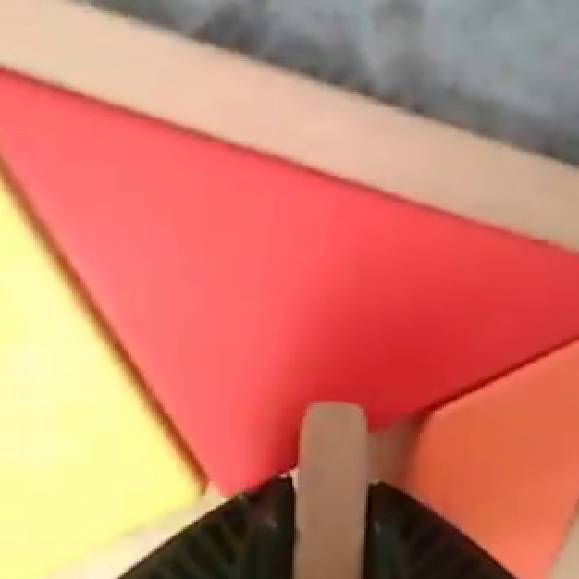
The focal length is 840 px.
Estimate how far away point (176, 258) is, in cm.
11.6
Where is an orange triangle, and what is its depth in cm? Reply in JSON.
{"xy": [504, 461], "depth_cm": 12.8}
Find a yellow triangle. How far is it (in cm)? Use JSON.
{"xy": [13, 446], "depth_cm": 12.6}
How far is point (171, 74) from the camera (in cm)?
10.7
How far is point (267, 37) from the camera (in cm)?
11.4
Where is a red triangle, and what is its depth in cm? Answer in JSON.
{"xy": [265, 285], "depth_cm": 11.7}
